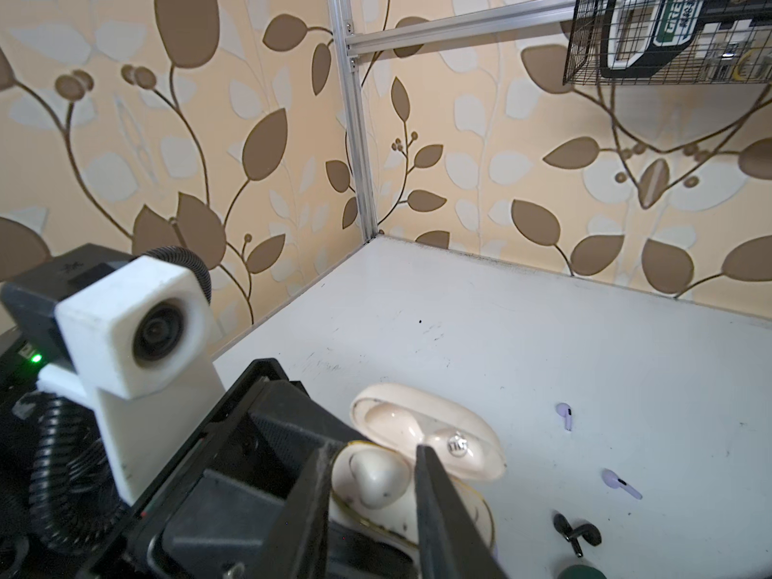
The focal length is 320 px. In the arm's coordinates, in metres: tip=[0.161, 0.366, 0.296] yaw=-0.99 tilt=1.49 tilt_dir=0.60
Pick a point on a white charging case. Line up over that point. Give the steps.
White charging case: at (401, 417)
Going straight down, the gripper lands at: (373, 487)
Offset right in the image ≈ 0.010 m
Offset up in the image ≈ 0.019 m
Image right, in the arm's axes = (cos(yaw), sin(yaw)) = (cos(-0.99), sin(-0.99)) = (0.549, -0.836)
Image up, in the arm's axes = (-sin(yaw), cos(yaw)) = (0.836, 0.549)
Move = offset right × image right + offset up × image up = 0.010 × (0.549, -0.836) + 0.019 × (0.836, 0.549) = (0.021, 0.002) m
Target = tip + move = (0.161, 0.366) + (0.021, 0.002) = (0.182, 0.368) m
Length of the move = √(0.021² + 0.002²) = 0.021 m
Lined up to begin with (within 0.02 m)? 0.021 ≥ 0.02, so no
